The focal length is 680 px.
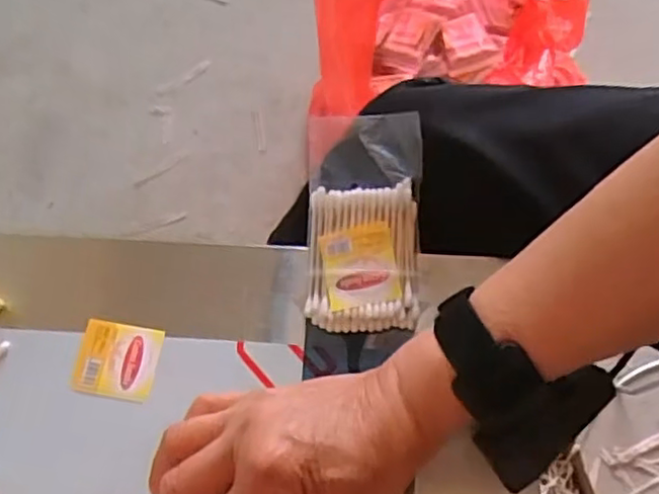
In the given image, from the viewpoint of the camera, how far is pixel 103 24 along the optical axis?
101.8 cm

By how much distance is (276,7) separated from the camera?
103.9cm

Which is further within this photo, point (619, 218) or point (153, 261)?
point (153, 261)

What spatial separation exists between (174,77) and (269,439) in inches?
31.77

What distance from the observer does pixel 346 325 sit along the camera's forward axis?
1.207ft

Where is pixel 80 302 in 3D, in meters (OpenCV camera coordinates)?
(-0.140, 0.031, 0.380)

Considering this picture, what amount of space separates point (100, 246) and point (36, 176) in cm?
61.4

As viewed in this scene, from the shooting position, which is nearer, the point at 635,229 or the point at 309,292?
the point at 635,229

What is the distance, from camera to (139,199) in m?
0.919

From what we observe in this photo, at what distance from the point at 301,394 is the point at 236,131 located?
686 mm

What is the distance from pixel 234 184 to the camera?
36.89 inches

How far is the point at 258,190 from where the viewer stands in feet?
3.071

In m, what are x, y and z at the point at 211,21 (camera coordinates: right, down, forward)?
(-0.180, -0.343, 1.027)

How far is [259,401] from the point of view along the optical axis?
12.79 inches

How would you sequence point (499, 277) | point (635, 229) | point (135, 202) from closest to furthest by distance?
point (635, 229) < point (499, 277) < point (135, 202)

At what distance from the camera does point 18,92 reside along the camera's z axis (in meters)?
0.986

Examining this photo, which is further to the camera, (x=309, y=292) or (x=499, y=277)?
(x=309, y=292)

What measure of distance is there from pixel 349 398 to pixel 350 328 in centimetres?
5.4

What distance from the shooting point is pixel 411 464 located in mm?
304

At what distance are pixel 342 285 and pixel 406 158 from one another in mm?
81

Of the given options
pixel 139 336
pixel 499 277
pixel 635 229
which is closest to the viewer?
pixel 635 229

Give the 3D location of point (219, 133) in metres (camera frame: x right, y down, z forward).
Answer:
(-0.156, -0.161, 0.957)

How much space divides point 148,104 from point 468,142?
0.713 metres
